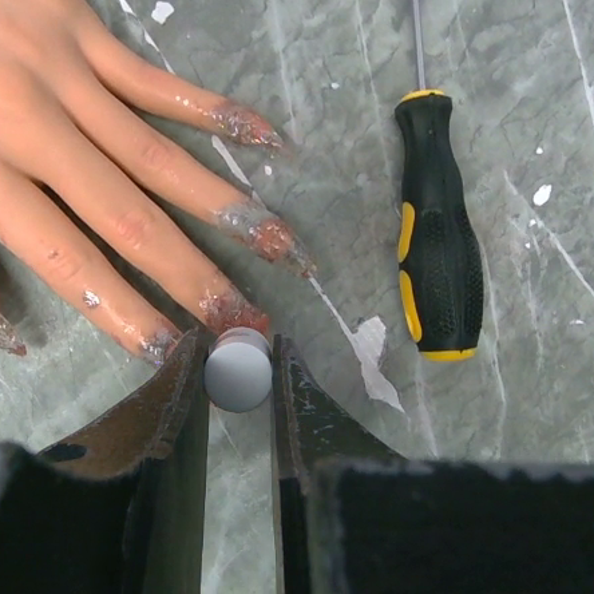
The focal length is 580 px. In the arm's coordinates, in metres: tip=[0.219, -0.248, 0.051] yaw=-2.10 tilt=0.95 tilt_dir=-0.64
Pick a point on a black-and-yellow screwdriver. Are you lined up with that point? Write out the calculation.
Black-and-yellow screwdriver: at (439, 249)
Spot straight below the gripper: (246, 346)
Offset right in the picture ≈ 0.060 m
Offset up in the picture ≈ 0.028 m
Picture right, in the arm's axes = (cos(yaw), sin(yaw)) = (cos(-2.10), sin(-2.10)) = (-0.505, -0.863)
Picture up, in the arm's axes = (-sin(yaw), cos(yaw)) = (0.863, -0.505)
Move = offset right × picture right + offset up × picture up = 0.060 × (-0.505, -0.863) + 0.028 × (0.863, -0.505) = (-0.006, -0.066) m
New position = tip + move = (0.219, -0.248) + (-0.006, -0.066) = (0.213, -0.314) m
Distance to move = √((-0.006)² + (-0.066)²) = 0.066 m
Lined up (within 0.02 m)? 0.066 ≥ 0.02, so no
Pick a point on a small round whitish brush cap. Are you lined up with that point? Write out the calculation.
Small round whitish brush cap: at (237, 365)
Spot straight below the gripper: (246, 346)
Offset right in the picture ≈ -0.004 m
Offset up in the picture ≈ -0.003 m
Picture right, in the arm's axes = (cos(yaw), sin(yaw)) = (cos(-2.10), sin(-2.10)) = (-0.505, -0.863)
Picture up, in the arm's axes = (-sin(yaw), cos(yaw)) = (0.863, -0.505)
Move = offset right × picture right + offset up × picture up = -0.004 × (-0.505, -0.863) + (-0.003) × (0.863, -0.505) = (-0.001, 0.005) m
New position = tip + move = (0.219, -0.248) + (-0.001, 0.005) = (0.218, -0.243) m
Distance to move = √((-0.001)² + 0.005²) = 0.005 m
Lined up (within 0.02 m)? 0.005 < 0.02, so yes
